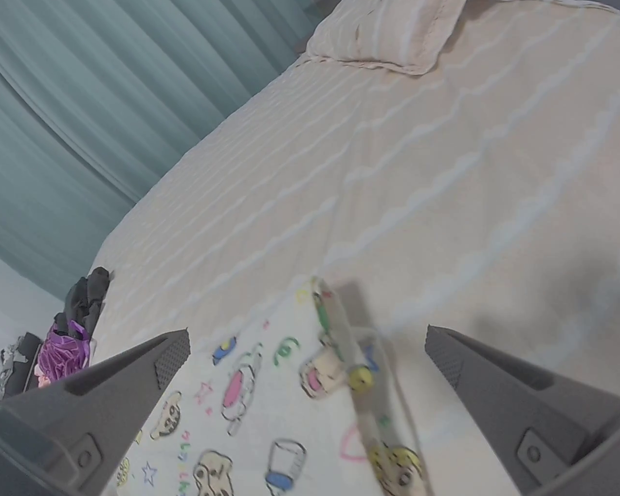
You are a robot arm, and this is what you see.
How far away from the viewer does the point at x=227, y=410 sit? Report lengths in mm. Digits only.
164
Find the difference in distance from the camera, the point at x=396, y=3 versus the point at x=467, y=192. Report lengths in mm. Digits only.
127
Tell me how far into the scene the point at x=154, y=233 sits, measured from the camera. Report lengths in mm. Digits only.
641
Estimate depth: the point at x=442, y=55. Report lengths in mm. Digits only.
308
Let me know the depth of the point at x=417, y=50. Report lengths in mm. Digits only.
321
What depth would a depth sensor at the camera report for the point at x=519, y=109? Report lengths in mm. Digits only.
184
